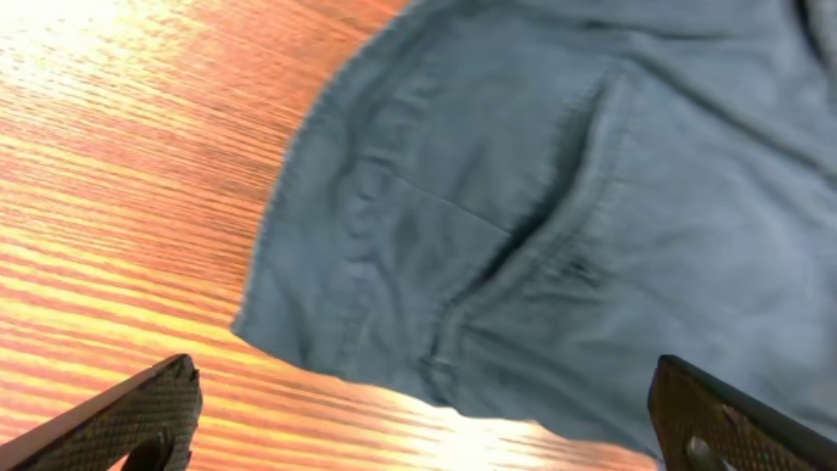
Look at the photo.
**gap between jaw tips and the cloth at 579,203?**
12.5 centimeters

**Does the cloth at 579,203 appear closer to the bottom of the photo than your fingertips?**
no

